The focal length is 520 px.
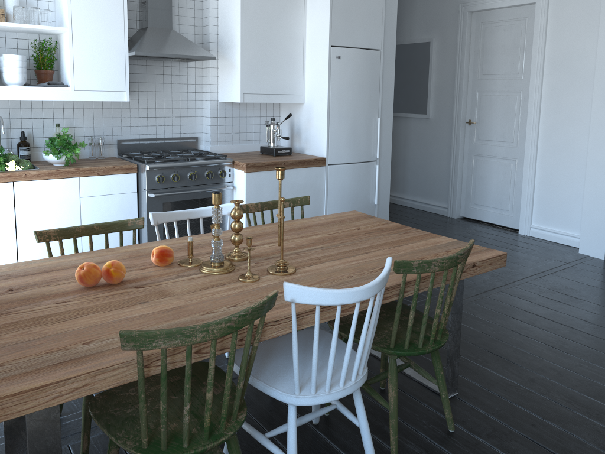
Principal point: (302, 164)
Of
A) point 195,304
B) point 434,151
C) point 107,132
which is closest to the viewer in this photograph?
point 195,304

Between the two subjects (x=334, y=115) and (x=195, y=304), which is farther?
(x=334, y=115)

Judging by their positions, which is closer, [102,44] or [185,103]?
[102,44]

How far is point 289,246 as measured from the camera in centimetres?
238

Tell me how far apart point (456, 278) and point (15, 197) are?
2.79 m

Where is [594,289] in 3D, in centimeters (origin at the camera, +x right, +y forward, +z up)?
(218, 388, -93)

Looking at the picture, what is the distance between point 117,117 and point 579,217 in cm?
429

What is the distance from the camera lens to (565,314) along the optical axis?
3431mm

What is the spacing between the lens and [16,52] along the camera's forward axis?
3699 millimetres

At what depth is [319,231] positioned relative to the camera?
2649mm

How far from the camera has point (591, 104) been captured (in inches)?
189

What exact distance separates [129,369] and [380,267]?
1084mm

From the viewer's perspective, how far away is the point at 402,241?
250 cm

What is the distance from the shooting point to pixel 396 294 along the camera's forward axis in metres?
1.91

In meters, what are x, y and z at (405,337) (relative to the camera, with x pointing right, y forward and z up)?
(0.41, 2.09, -0.69)

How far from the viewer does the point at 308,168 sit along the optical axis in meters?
4.32

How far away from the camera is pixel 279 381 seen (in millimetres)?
1753

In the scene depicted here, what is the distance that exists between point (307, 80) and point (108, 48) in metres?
1.66

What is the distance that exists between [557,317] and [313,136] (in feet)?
7.56

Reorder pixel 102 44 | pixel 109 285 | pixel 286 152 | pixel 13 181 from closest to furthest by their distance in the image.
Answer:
pixel 109 285
pixel 13 181
pixel 102 44
pixel 286 152

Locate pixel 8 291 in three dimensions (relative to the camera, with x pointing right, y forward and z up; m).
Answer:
(-1.01, 1.78, -0.43)

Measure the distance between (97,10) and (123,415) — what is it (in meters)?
2.91

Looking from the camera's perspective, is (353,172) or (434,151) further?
(434,151)
